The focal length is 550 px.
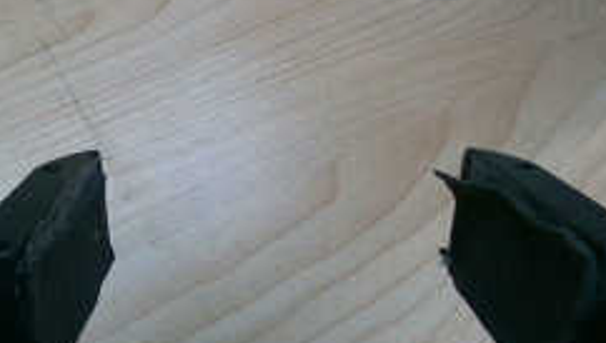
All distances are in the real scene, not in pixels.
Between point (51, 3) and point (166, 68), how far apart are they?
0.173 ft

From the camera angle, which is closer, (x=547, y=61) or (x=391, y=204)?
(x=391, y=204)

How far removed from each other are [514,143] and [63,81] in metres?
0.167

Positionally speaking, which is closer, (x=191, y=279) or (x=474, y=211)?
(x=474, y=211)

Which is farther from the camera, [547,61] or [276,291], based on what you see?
[547,61]

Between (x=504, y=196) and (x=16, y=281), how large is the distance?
0.075 meters

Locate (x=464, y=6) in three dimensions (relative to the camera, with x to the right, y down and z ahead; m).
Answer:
(0.069, -0.071, 0.247)

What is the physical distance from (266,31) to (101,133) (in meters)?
0.078

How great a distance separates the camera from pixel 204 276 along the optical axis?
0.163 meters

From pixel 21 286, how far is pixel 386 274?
5.03 inches

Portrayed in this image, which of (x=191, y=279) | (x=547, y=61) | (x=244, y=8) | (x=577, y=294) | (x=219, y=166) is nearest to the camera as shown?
(x=577, y=294)

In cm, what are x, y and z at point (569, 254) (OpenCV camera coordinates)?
(3.6, 1.1, 7.8)

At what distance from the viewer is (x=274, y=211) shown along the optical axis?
0.179 meters

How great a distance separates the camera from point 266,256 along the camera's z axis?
0.559 feet

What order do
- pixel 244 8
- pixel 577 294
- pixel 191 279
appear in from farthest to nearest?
pixel 244 8, pixel 191 279, pixel 577 294

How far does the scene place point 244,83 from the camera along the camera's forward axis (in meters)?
0.202

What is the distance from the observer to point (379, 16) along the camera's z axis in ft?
0.767

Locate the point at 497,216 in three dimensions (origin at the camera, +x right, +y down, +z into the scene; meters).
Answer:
(0.032, 0.008, 0.094)

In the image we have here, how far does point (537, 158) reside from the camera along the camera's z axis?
214mm

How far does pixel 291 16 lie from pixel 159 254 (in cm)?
11.3

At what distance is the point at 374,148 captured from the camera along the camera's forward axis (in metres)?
0.200

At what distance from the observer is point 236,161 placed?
0.185 m

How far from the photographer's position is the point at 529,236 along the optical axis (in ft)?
0.282
